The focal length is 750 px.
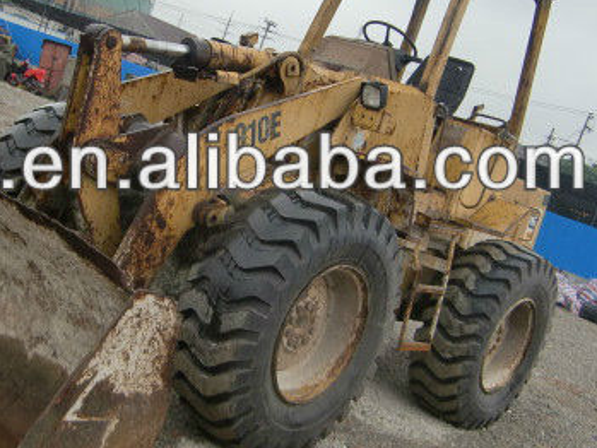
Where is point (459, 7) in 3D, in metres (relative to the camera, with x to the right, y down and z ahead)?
(0.89, -1.21, 4.26)

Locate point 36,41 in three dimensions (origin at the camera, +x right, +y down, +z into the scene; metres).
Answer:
(-7.31, -5.11, 19.99)

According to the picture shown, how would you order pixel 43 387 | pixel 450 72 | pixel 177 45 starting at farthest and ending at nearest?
1. pixel 450 72
2. pixel 177 45
3. pixel 43 387

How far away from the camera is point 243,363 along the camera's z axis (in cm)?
286

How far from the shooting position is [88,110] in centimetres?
295

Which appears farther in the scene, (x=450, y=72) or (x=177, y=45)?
(x=450, y=72)

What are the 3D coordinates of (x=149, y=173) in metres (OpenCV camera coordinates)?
(-0.60, -0.20, 2.95)

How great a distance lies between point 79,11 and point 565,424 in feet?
161

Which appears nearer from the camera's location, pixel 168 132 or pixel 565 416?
pixel 168 132

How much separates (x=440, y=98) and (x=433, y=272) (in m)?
1.23

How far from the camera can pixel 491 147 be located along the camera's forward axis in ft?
17.3

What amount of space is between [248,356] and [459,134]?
2.68 m

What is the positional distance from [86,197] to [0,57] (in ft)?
50.5

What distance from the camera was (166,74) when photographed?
3.97m

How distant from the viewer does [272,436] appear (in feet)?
10.4

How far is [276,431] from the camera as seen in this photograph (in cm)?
317

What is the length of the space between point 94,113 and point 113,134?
0.43ft

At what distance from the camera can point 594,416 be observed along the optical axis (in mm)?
6609

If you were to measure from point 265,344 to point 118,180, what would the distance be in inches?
36.0

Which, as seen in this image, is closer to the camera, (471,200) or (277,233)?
(277,233)

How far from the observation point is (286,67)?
3.77m

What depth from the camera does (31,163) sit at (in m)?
3.23

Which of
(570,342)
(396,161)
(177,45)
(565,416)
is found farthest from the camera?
(570,342)
